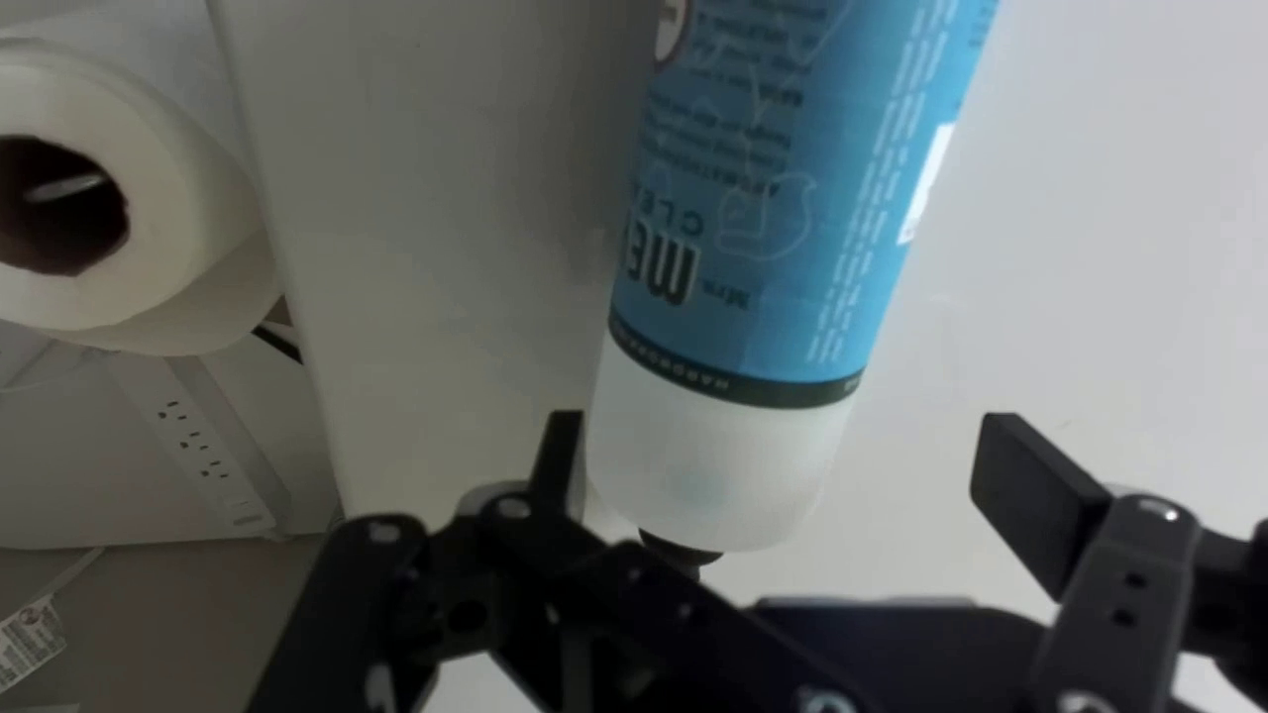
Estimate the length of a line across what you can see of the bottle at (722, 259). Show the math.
True size: about 5.6 cm
Edges: (624, 242), (892, 289)
Size in the image = sqrt((892 - 624)^2 + (289 - 242)^2) = 272 px
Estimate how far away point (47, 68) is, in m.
0.186
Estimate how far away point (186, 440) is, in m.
0.557
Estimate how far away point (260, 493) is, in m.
0.589
